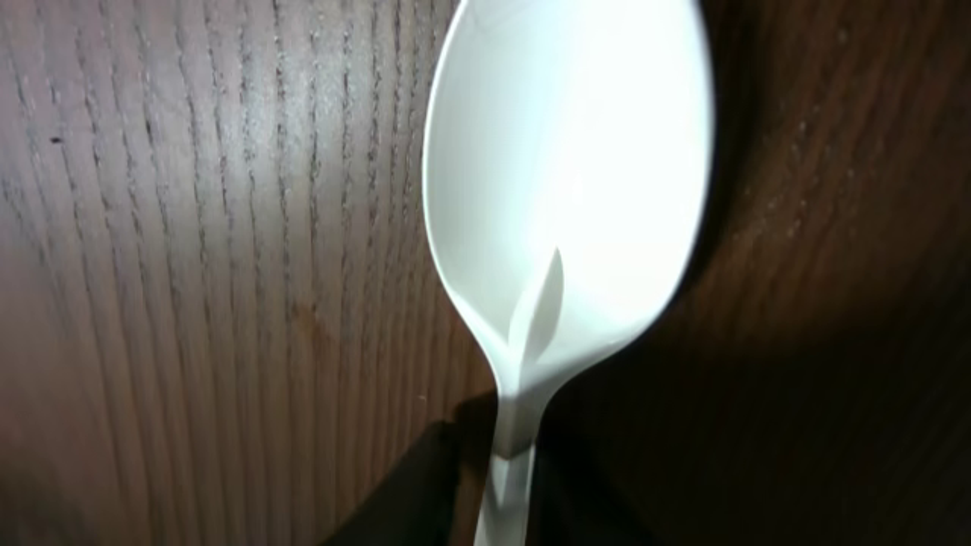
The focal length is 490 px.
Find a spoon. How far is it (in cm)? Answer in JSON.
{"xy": [571, 120], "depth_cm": 6.7}
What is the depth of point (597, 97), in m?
0.065
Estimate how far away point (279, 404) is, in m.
0.107
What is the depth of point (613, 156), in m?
0.067
